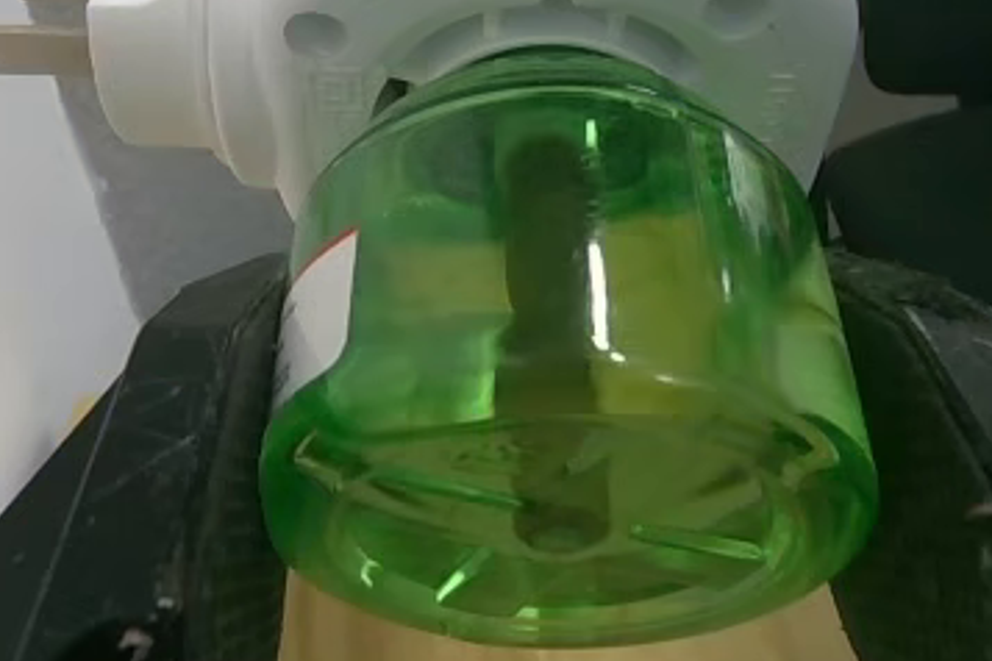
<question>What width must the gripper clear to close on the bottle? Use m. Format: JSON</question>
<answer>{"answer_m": 0.037}</answer>
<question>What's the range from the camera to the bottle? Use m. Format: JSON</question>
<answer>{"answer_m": 0.064}</answer>
